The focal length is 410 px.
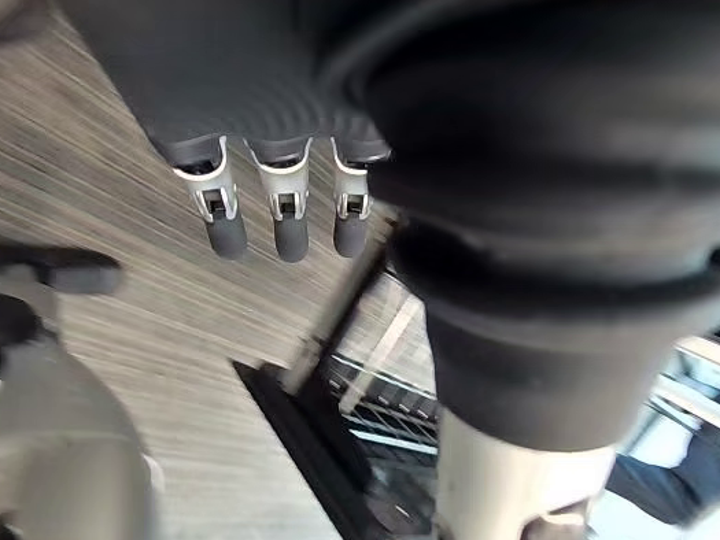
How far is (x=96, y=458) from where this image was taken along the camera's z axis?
24.2cm

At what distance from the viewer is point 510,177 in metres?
0.065

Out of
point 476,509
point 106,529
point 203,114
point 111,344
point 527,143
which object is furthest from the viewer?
point 111,344

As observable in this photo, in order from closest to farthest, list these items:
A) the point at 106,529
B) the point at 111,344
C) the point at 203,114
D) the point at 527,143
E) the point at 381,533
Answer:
the point at 527,143 < the point at 203,114 < the point at 106,529 < the point at 381,533 < the point at 111,344

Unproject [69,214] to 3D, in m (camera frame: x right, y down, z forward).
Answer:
(-0.415, -0.079, 0.578)

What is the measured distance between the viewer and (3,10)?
450 mm

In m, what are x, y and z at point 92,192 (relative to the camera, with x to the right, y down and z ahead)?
(-0.385, -0.112, 0.585)

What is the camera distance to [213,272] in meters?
0.752

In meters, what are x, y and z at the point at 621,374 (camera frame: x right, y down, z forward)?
(0.051, 0.021, 0.083)

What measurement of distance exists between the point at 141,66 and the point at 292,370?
325mm

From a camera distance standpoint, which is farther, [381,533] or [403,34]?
[381,533]

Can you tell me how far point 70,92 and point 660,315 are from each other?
26.08 inches

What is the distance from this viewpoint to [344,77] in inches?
2.97

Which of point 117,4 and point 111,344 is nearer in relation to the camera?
point 117,4

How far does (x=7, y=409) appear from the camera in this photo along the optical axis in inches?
10.44

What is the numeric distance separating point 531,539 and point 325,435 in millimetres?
253

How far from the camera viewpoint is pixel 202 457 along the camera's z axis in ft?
3.023

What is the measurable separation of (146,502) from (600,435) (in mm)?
258

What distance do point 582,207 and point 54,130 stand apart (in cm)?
66.1

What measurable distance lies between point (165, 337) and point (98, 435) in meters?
0.525

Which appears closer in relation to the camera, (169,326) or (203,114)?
(203,114)

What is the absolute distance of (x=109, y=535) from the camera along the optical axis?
214mm

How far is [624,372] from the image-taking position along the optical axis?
3.25 inches
